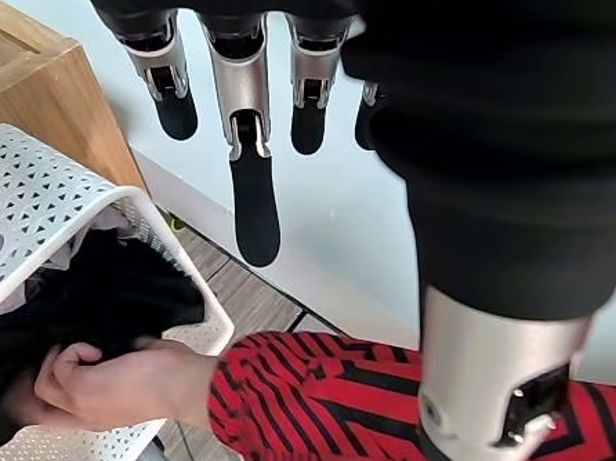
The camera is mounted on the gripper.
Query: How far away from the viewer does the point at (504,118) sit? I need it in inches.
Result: ~2.5 in.
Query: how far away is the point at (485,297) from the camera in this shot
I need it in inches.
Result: ~3.4 in.
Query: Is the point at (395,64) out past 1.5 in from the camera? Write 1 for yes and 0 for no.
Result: 1
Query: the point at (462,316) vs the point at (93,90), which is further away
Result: The point at (93,90).
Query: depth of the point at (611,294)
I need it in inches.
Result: ~3.4 in.
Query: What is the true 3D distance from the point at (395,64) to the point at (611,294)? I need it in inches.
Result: ~2.4 in.
